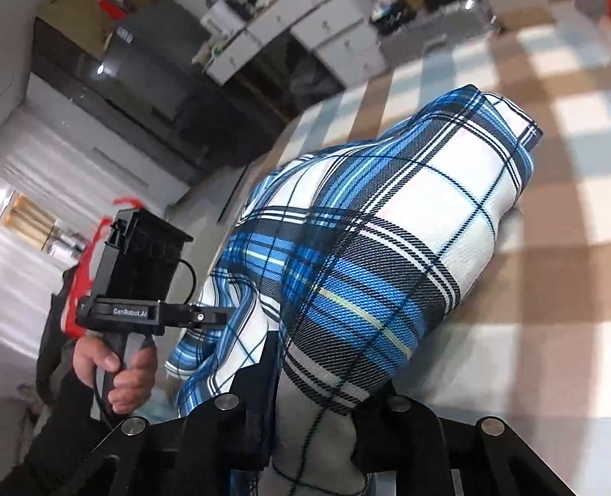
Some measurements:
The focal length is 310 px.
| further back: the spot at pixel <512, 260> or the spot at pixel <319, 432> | The spot at pixel <512, 260> |
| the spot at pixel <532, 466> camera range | 2 inches |
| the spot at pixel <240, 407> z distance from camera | 3 inches |
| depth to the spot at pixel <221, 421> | 3 inches |
